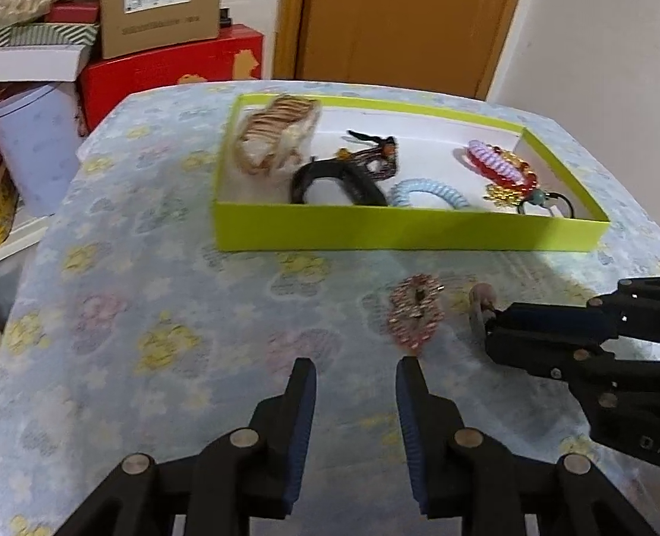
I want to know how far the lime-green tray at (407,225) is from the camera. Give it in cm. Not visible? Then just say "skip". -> 19.5 cm
